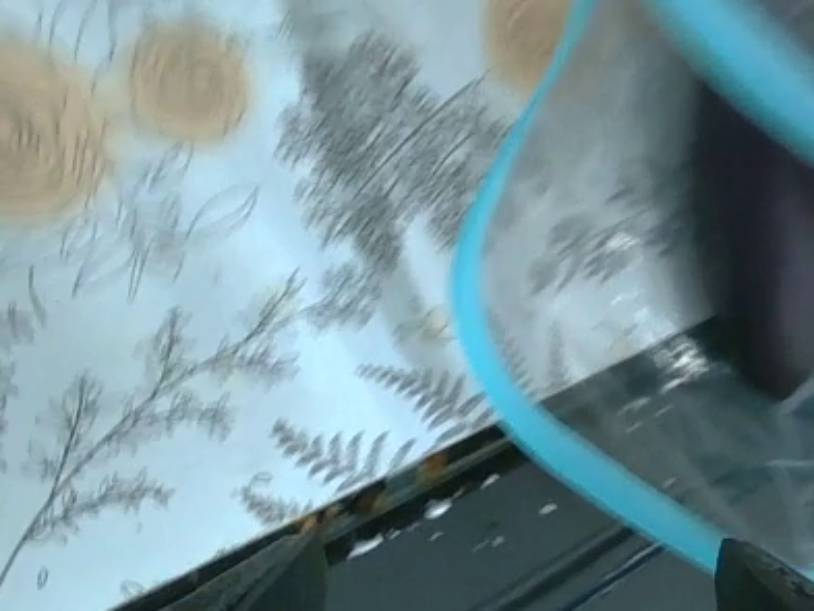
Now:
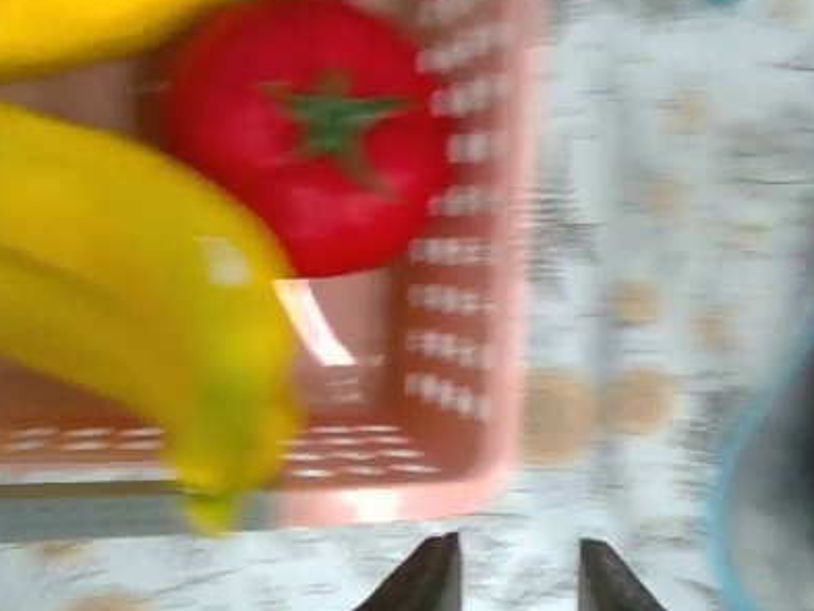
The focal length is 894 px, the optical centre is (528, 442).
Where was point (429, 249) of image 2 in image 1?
out of view
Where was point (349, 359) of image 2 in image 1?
out of view
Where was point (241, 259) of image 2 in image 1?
out of view
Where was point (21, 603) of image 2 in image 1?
out of view
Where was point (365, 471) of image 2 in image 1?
out of view
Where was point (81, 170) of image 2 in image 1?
out of view
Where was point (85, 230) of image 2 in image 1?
out of view
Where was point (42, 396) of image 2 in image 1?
out of view
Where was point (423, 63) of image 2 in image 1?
out of view
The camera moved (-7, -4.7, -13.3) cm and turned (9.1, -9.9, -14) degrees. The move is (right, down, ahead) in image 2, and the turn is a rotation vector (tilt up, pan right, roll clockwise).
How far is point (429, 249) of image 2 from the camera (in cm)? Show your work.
Match in image 1: out of view, so can't triangulate
Depth by eye ~ 28.7 cm
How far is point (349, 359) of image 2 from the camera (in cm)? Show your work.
Match in image 1: out of view, so can't triangulate
Depth by eye ~ 31.3 cm
